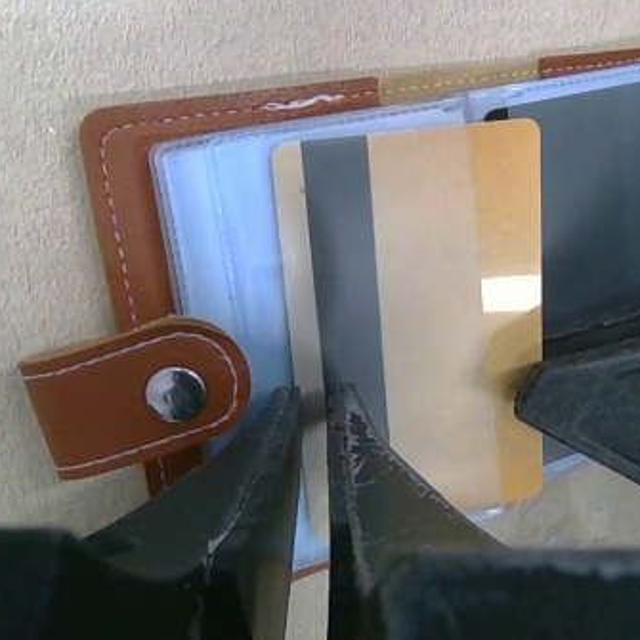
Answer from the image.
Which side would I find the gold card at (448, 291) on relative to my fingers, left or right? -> right
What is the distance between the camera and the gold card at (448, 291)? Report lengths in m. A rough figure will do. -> 0.15
